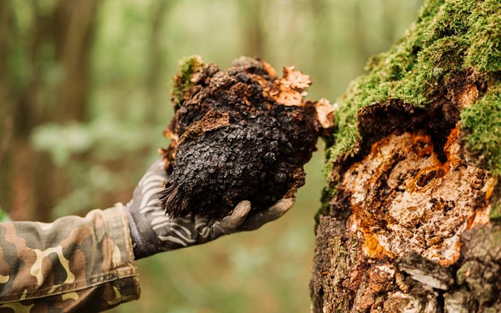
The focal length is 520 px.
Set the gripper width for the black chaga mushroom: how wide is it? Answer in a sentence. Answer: In reality, the black chaga mushroom is 18.8 cm wide.
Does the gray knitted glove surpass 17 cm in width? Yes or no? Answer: no
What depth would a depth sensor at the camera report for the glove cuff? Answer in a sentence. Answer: The z-distance from the camera to the glove cuff is 61.5 cm.
